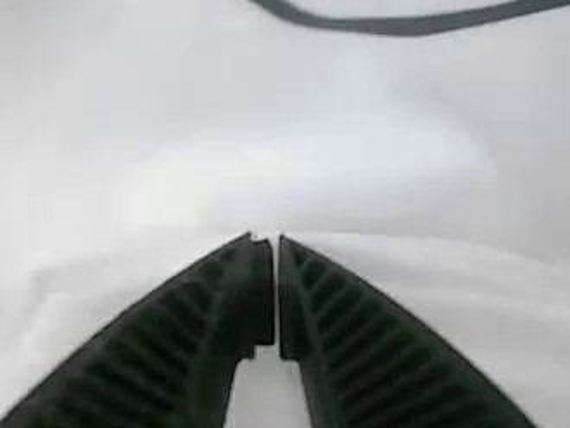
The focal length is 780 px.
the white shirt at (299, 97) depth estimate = 14 cm
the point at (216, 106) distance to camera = 13 cm
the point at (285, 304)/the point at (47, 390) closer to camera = the point at (47, 390)
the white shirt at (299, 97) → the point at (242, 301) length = 4 cm
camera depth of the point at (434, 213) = 14 cm
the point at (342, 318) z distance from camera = 11 cm
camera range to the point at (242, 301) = 12 cm
